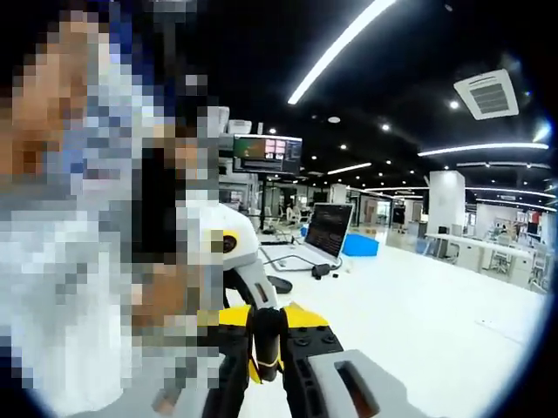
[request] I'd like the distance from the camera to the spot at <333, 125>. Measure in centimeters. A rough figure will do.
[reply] 325
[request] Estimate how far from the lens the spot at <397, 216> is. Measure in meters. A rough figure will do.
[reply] 4.74
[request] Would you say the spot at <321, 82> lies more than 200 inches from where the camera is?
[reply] No
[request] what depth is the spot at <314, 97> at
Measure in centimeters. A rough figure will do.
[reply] 247
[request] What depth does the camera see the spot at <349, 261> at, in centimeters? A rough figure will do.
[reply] 79
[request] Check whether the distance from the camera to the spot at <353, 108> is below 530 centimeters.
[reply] Yes
